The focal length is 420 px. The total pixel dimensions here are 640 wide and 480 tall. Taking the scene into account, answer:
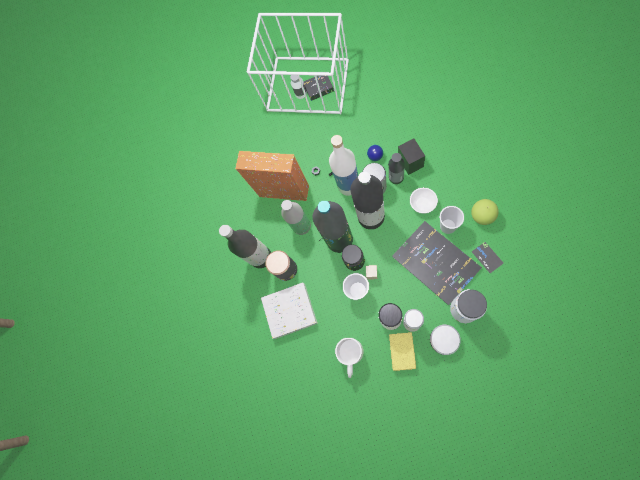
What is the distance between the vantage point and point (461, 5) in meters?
1.510

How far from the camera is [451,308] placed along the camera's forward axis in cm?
119.9

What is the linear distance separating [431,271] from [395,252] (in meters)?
0.124

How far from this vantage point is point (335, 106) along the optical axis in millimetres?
1485

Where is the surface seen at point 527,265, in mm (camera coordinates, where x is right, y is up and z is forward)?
(626, -77, 1225)

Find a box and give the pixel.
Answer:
(273, 175)

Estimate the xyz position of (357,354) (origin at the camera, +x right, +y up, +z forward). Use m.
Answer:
(0.113, -0.341, 1.239)

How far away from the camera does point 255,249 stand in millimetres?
1223

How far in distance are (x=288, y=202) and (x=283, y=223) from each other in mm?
208

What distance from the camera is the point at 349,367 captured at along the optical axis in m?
1.173

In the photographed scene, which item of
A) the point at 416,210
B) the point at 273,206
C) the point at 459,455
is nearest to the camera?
the point at 459,455

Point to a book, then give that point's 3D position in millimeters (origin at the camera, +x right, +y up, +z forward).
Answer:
(436, 262), at (359, -69, 1264)

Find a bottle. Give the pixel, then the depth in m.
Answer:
(396, 169), 1.265 m

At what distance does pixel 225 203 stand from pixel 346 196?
0.417 meters

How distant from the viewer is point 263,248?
1.288 meters

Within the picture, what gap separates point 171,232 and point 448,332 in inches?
37.89

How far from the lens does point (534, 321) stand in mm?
1180

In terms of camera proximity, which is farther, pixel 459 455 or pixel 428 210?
pixel 428 210

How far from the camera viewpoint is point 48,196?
5.202 ft

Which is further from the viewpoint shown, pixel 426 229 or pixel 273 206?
pixel 273 206
